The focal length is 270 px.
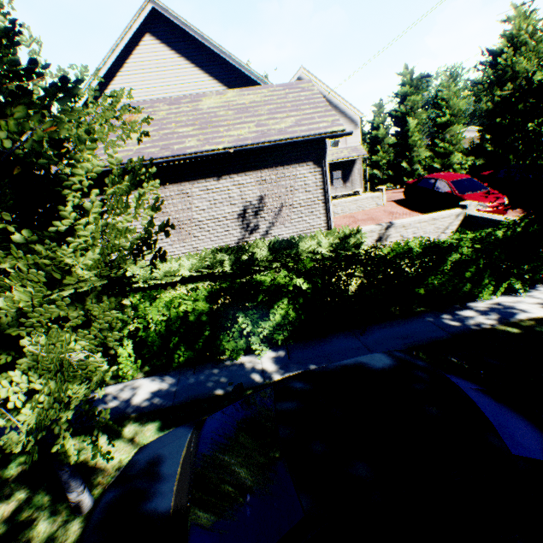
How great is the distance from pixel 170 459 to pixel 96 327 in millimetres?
1713

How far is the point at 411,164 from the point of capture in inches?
1120

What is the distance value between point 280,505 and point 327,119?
32.5ft

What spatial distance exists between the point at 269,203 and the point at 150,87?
1059 cm

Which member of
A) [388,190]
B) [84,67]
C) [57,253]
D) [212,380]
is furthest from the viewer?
[388,190]

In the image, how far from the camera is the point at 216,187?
8774 mm

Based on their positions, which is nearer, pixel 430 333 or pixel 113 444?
pixel 113 444

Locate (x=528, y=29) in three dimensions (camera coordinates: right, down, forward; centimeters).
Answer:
(284, -267, 301)

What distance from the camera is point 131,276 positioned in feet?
10.1

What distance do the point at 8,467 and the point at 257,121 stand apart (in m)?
10.0

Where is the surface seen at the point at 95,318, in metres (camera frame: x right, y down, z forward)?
(-1.79, 0.48, 2.79)

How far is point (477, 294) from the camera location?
662cm

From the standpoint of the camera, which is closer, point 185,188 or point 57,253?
point 57,253

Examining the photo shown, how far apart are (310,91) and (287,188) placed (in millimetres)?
4217

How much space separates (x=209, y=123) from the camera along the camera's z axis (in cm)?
907

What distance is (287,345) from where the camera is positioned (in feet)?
20.8

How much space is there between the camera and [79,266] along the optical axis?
2.74 metres

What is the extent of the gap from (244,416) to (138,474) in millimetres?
1247

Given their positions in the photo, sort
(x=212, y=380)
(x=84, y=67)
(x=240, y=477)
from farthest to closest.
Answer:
1. (x=212, y=380)
2. (x=84, y=67)
3. (x=240, y=477)

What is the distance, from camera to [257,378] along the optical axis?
5.43 m

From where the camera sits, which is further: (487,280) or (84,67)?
(487,280)

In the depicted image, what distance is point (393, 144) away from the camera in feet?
98.5

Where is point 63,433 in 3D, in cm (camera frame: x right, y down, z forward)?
(-181, 141, 239)
